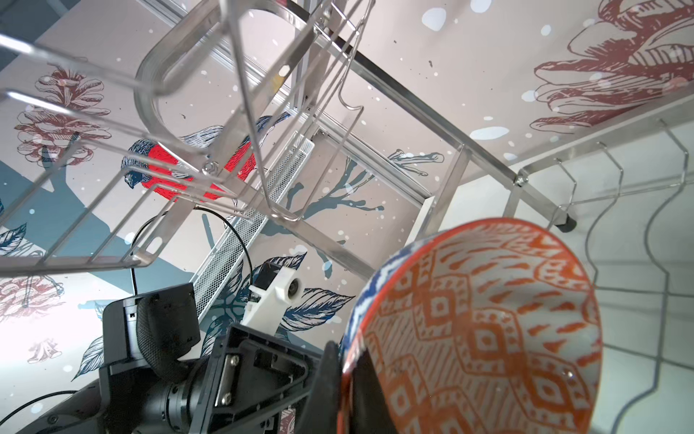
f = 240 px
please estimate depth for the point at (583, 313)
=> 10.9 centimetres
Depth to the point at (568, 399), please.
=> 11.0 centimetres
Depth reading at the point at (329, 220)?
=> 64.5 centimetres
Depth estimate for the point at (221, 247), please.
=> 52.4 centimetres
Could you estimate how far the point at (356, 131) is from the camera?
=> 64.1 centimetres
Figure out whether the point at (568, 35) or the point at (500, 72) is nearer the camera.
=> the point at (568, 35)
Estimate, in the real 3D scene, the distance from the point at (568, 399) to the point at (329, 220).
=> 55.7 centimetres
